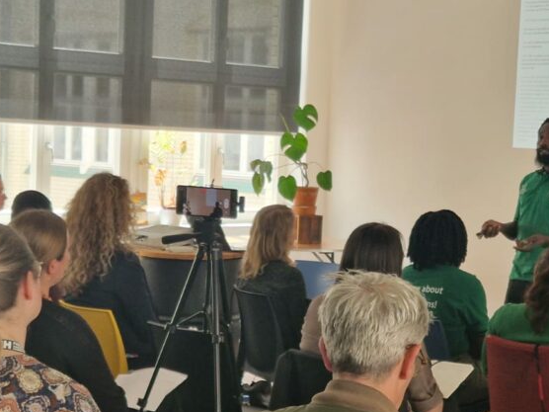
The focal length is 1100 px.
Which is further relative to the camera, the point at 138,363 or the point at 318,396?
the point at 138,363

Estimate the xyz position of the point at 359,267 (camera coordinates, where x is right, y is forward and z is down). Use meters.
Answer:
(0.30, 3.82, 0.21)

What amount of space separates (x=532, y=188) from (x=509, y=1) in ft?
6.46

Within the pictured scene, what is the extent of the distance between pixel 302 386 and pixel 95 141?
189 inches

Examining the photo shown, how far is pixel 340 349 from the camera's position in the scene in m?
1.97

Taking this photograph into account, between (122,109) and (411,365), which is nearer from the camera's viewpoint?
(411,365)

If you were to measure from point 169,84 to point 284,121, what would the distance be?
1115mm

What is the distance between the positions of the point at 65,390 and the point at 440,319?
2.45m

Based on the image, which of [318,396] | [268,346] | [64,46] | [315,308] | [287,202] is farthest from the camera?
[287,202]

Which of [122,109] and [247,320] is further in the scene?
[122,109]

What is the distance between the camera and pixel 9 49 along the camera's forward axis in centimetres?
727

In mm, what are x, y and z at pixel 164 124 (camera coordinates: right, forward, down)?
(-811, 8158, -595)

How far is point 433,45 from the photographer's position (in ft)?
26.4

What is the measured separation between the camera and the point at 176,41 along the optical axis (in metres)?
8.17

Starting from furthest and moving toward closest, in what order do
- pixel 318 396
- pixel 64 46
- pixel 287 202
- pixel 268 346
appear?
pixel 287 202 > pixel 64 46 > pixel 268 346 > pixel 318 396

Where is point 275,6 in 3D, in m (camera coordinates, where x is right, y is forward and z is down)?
(0.01, 8.71, -1.56)

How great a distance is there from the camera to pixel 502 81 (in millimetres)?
7503

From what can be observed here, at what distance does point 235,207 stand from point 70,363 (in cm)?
181

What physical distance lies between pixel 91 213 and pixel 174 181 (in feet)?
13.2

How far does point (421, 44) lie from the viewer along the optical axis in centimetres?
814

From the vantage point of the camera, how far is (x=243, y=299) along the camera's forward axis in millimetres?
4653

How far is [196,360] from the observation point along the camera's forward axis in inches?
162

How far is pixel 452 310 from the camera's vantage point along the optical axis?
4.28 m
